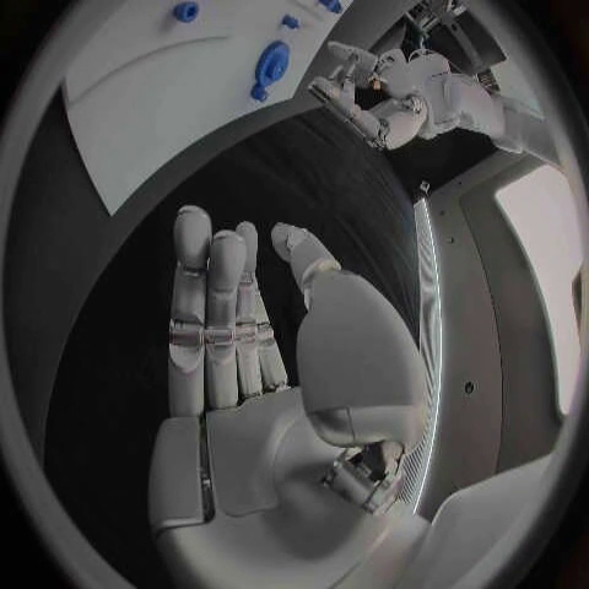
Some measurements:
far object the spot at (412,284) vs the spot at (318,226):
spot at (412,284)
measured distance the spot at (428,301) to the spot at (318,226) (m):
1.68
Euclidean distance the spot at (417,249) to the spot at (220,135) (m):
2.64
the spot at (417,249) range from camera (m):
1.94
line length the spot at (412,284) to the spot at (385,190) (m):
0.93
